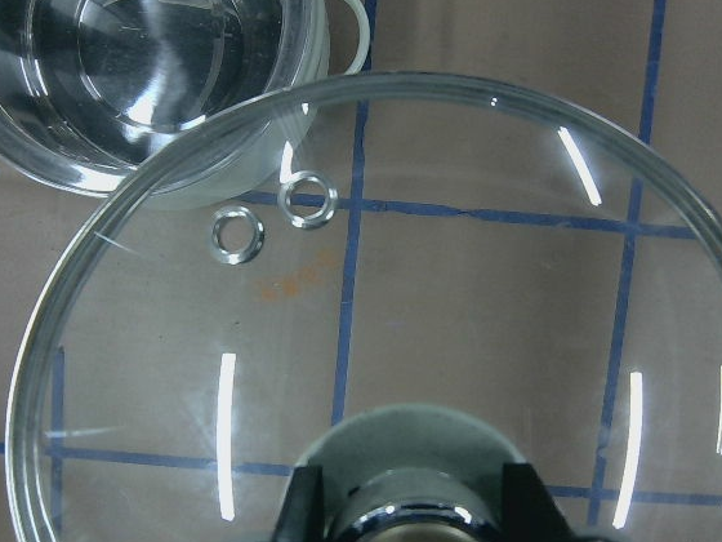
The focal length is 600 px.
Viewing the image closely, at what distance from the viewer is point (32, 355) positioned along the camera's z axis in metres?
0.195

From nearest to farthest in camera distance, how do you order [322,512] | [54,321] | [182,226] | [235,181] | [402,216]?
[322,512] < [54,321] < [235,181] < [182,226] < [402,216]

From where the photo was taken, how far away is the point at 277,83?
1.215 feet

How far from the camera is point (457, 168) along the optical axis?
1.649 feet

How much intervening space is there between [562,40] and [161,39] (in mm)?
319

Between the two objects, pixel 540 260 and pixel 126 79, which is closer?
pixel 126 79

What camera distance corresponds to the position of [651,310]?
512 mm

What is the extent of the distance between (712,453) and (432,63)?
0.416 m

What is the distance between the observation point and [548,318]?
0.513m

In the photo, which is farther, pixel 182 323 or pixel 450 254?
pixel 450 254

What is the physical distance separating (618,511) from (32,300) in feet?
1.782

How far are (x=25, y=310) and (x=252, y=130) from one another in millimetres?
406

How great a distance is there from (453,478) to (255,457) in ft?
1.220

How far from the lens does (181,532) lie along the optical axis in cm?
46.1

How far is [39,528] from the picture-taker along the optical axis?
19.1 cm

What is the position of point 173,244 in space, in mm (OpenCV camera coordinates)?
(-145, -20, 466)

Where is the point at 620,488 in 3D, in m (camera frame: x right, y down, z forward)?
(0.230, 0.193, 0.525)

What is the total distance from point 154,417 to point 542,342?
327 mm

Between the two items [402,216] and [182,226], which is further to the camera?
[402,216]

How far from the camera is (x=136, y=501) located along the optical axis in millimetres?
461

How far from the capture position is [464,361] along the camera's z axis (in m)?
0.517

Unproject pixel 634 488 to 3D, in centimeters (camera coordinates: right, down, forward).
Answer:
(24.3, 19.3, 52.5)

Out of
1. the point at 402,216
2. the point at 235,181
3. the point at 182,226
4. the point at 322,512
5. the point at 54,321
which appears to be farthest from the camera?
the point at 402,216
